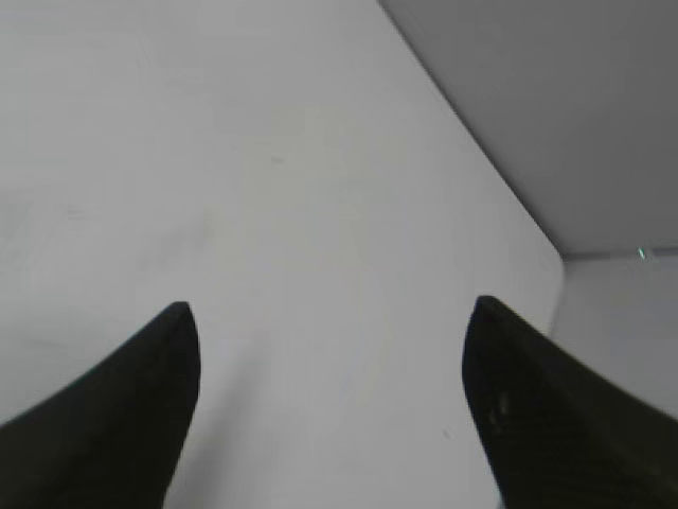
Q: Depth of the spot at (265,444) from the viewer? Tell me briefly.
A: Looking through the camera, the spot at (265,444) is about 280 millimetres away.
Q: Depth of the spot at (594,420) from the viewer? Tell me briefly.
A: Looking through the camera, the spot at (594,420) is about 74 millimetres away.
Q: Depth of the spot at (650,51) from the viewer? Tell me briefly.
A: Looking through the camera, the spot at (650,51) is about 324 millimetres away.
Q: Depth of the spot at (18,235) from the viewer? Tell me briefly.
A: Looking through the camera, the spot at (18,235) is about 215 millimetres away.
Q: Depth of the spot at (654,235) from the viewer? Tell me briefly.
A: Looking through the camera, the spot at (654,235) is about 443 millimetres away.
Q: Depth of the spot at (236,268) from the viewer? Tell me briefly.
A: Looking through the camera, the spot at (236,268) is about 278 millimetres away.
